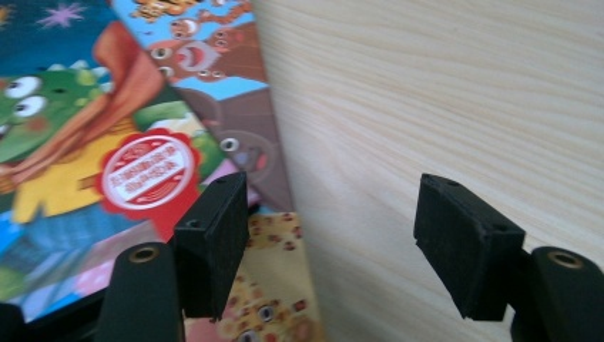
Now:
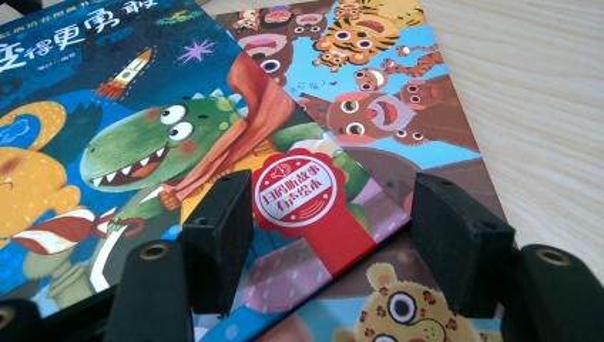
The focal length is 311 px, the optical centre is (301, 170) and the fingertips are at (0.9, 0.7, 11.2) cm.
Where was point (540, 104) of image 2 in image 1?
[344, 48]
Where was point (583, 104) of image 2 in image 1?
[374, 47]
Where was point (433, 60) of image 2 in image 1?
[242, 9]
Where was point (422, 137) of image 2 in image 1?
[221, 74]
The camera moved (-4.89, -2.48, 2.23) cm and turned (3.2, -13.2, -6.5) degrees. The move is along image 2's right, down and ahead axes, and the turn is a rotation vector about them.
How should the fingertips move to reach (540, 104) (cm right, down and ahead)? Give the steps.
In image 1: (344, 48)
Lens distortion: small
Corrected for the turn = (344, 48) rotated by (-3.2, 13.2, 6.5) degrees = (433, 70)
Shift in x = 433 - 540 = -107 px
Pixels from centre = 433 - 301 = 132 px
Depth = (focal length × move right - pixels from centre × move ahead) / shift = (311 × (-4.89) - 132 × 2.23) / (-107) = (-1520.79 - 294.36) / (-107) = -1815.15 / (-107) = 17.0 cm
Right of the camera ≈ 13.3 cm
Down from the camera ≈ -3.6 cm
Offset = (right, down, depth) - fingertips = (13.3, -3.6, 17.0) - (0.9, 0.7, 11.2) = (12.4, -4.3, 5.8) cm
Would closing now pinch that exact spot? no
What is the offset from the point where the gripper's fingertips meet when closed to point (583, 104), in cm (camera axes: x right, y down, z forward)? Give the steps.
In image 1: (374, 47)
Lens distortion: small
Corrected for the turn = (374, 47) rotated by (-3.2, 13.2, 6.5) degrees = (467, 70)
Shift in x = 467 - 583 = -116 px
Pixels from centre = 467 - 301 = 166 px
Depth = (focal length × move right - pixels from centre × move ahead) / shift = (311 × (-4.89) - 166 × 2.23) / (-116) = (-1520.79 - 370.18) / (-116) = -1890.97 / (-116) = 16.3 cm
Right of the camera = (x - centre x) × depth / focal length = (583 - 301) × 16.3 / 311 = 14.8 cm
Down from the camera = (y - centre y) × depth / focal length = (104 - 170) × 16.3 / 311 = -3.5 cm
Offset = (right, down, depth) - fingertips = (14.8, -3.5, 16.3) - (0.9, 0.7, 11.2) = (13.9, -4.2, 5.1) cm
Would closing now pinch that exact spot? no
